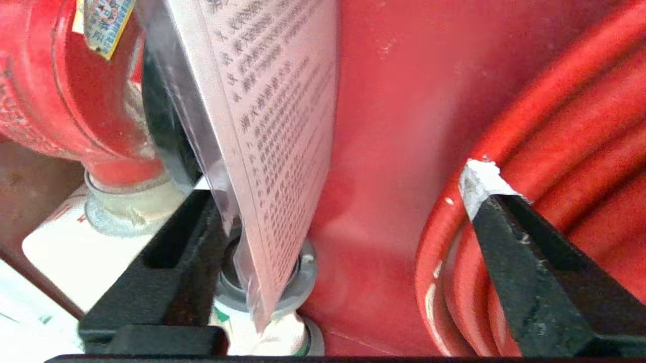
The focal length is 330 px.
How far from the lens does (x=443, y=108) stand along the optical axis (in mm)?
201

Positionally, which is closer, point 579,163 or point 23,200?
point 579,163

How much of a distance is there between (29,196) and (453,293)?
1.213 feet

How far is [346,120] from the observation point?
23.0 cm

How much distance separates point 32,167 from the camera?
0.29 metres

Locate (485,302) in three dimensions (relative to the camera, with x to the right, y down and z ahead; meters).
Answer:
(0.095, 0.072, 0.194)

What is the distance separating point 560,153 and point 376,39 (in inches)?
4.36

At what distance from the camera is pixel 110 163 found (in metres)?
0.18

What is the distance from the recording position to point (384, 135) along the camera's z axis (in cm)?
22.7

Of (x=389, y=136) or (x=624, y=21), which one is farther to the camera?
(x=389, y=136)

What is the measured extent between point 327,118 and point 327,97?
0.053 ft

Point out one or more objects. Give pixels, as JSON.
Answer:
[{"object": "card", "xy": [272, 125]}]

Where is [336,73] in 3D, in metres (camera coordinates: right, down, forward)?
(0.006, -0.067, 0.201)

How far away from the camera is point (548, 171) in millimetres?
140

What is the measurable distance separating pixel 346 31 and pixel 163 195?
0.495 feet

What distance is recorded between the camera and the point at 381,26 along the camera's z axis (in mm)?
181

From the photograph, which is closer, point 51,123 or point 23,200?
point 51,123

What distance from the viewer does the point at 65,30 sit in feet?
0.40
